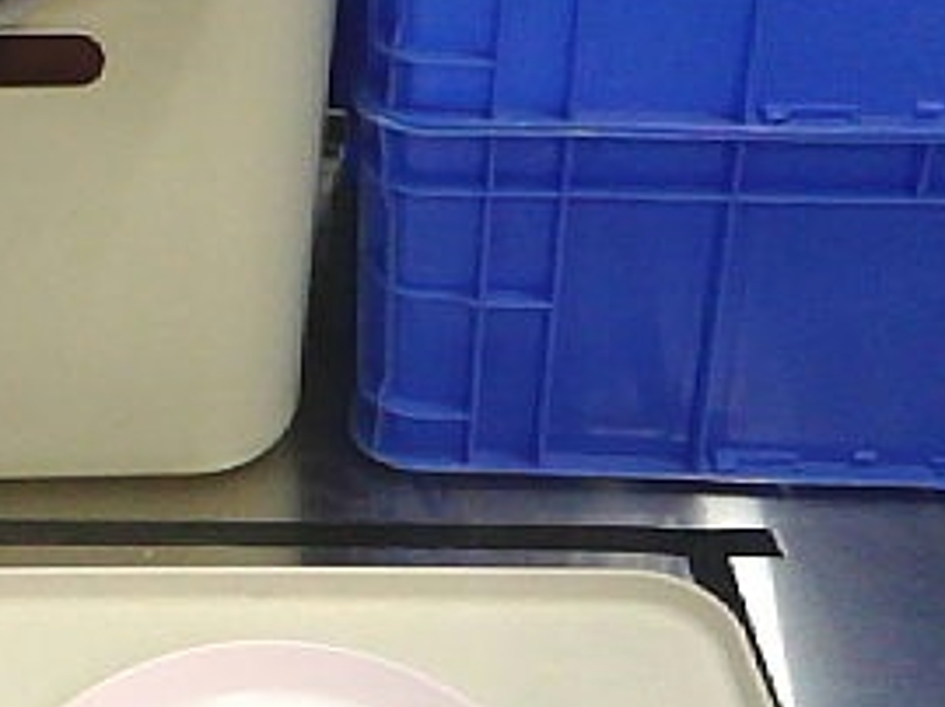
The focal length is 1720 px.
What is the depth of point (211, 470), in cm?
71.4
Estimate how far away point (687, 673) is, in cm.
61.9
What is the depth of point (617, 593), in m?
0.648
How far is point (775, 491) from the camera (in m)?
0.714
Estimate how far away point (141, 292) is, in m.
0.673
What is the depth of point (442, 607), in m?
0.646
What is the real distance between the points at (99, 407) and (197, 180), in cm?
11.0
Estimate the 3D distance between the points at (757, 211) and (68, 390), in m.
0.280
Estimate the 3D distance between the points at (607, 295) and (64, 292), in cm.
21.5
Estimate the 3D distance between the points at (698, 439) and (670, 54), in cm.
17.1
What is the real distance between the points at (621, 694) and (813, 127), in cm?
22.0
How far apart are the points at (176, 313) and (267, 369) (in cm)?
5.0
